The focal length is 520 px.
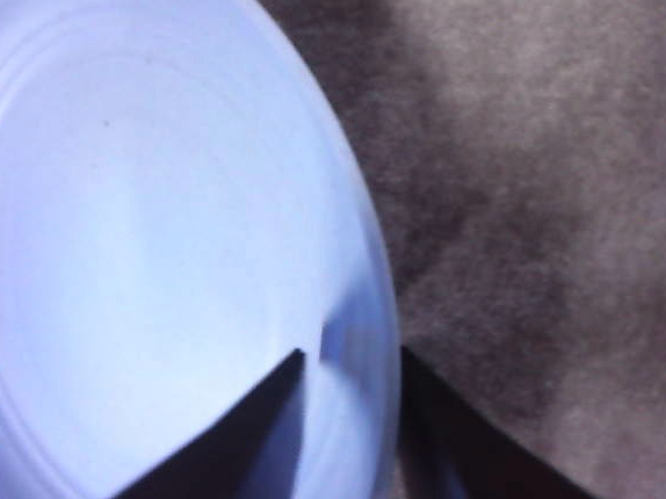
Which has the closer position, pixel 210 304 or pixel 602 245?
pixel 602 245

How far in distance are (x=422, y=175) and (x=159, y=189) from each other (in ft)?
0.227

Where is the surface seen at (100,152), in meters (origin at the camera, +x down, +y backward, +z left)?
(-0.026, -0.144, 0.063)

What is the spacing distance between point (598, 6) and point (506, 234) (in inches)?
1.79

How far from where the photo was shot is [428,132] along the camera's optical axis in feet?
0.370

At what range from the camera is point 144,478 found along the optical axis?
0.073m

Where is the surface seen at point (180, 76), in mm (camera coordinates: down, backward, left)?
(-42, -128, 37)

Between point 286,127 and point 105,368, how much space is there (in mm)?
88

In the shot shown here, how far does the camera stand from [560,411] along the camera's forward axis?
0.356ft

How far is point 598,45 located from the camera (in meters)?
0.095

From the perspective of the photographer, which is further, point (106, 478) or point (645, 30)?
point (106, 478)

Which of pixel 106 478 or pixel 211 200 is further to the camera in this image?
pixel 106 478

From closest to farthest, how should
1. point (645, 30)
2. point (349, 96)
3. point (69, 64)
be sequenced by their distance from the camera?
point (645, 30), point (349, 96), point (69, 64)

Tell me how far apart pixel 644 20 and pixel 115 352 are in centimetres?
14.8

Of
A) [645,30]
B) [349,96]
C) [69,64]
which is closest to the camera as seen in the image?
[645,30]

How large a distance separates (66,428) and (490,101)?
148mm

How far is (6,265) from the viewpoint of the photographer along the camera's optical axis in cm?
16.2

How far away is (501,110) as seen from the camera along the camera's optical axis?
105 millimetres

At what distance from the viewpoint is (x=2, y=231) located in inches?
6.32

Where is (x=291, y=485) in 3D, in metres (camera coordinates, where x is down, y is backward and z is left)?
(0.046, -0.104, 0.008)

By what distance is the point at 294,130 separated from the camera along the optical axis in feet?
0.387

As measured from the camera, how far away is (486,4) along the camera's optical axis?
10.3 cm
